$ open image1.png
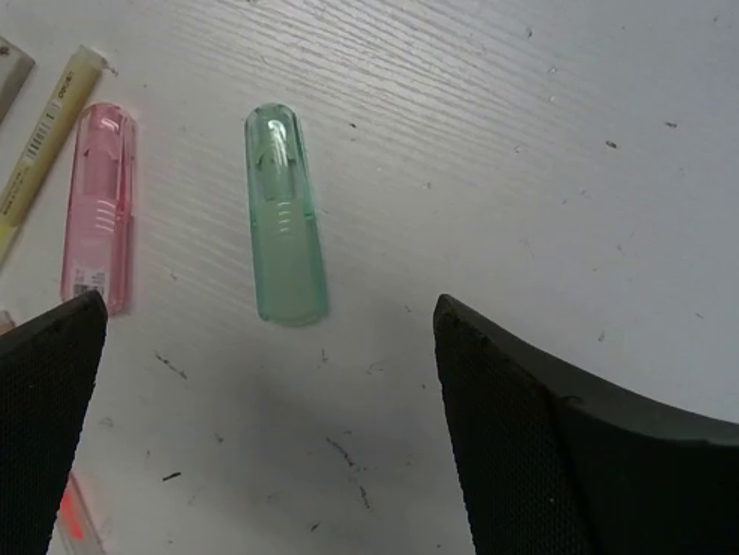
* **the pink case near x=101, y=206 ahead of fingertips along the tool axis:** 0.077 m.
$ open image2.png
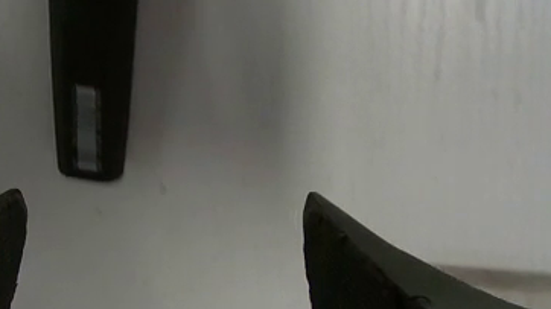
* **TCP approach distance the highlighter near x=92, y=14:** 0.057 m.
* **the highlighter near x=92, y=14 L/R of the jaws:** Left.
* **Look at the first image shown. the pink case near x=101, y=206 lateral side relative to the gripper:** Left.
